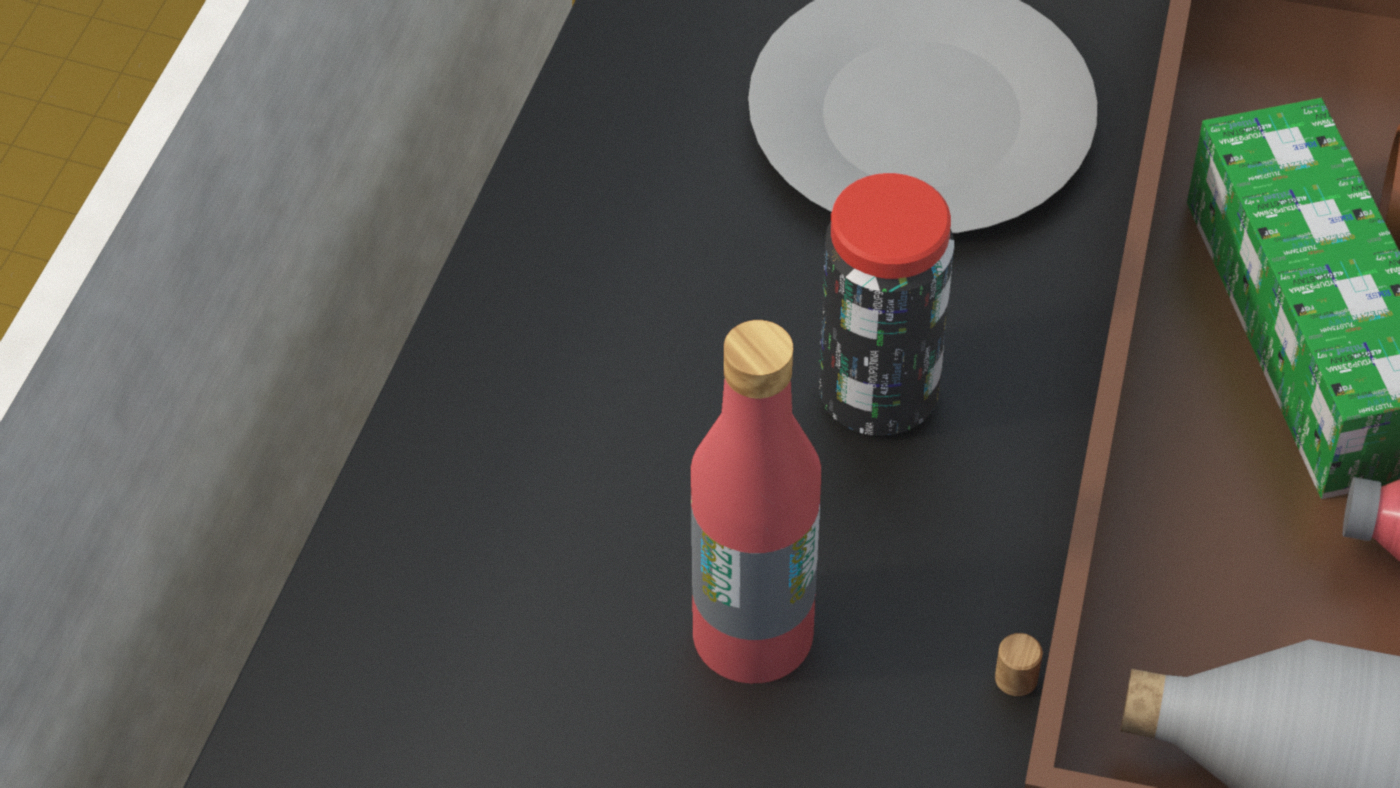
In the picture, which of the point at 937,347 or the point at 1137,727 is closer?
the point at 1137,727

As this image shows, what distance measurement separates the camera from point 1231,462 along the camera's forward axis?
4.985 feet

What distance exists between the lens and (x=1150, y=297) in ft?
5.20

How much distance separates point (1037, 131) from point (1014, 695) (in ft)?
1.20

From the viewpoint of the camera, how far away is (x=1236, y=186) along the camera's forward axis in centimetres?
154.1

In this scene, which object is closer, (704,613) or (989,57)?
(704,613)

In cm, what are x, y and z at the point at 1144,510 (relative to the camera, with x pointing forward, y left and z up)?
(150.2, -22.7, -6.0)

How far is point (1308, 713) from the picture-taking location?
133.1cm

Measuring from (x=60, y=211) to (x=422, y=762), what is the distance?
47.74 inches

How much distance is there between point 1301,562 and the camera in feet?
4.86

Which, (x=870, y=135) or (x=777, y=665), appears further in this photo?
(x=870, y=135)

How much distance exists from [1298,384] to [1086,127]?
0.722ft

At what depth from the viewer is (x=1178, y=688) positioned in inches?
53.90

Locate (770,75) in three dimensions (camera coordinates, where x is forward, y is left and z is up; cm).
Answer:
(167.0, -4.0, 18.1)

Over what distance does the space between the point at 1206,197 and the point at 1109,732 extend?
1.068ft

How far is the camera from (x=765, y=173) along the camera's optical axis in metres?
1.64

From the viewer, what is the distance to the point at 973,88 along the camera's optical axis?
1676 millimetres
